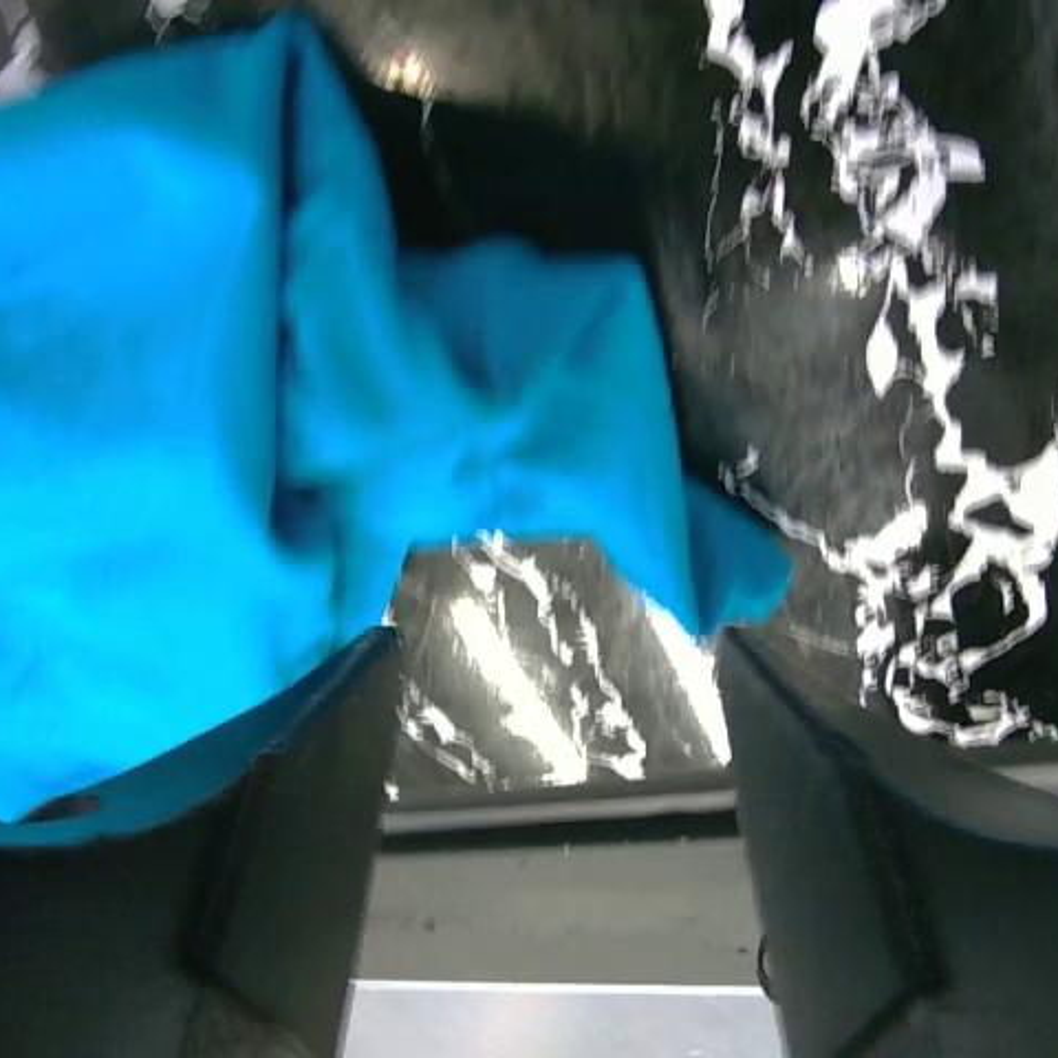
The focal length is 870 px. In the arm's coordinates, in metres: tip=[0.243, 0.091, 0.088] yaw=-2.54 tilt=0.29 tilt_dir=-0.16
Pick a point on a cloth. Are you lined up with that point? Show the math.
Cloth: at (168, 402)
Going straight down, the gripper lands at: (596, 519)
Gap right in the image: about -0.080 m
Gap up in the image: about 0.028 m
Image right, in the arm's axes = (cos(yaw), sin(yaw)) = (cos(-2.54), sin(-2.54)) = (-0.824, -0.566)
Image up, in the arm's axes = (-sin(yaw), cos(yaw)) = (0.566, -0.824)
Move = gap right * image right + gap up * image up = -0.080 * (-0.824, -0.566) + 0.028 * (0.566, -0.824) = (0.082, 0.022) m
New position = tip + move = (0.243, 0.091) + (0.082, 0.022) = (0.325, 0.113) m
Distance to move = sqrt(0.082^2 + 0.022^2) = 0.085 m
Lined up (within 0.02 m)? 0.085 >= 0.02, so no
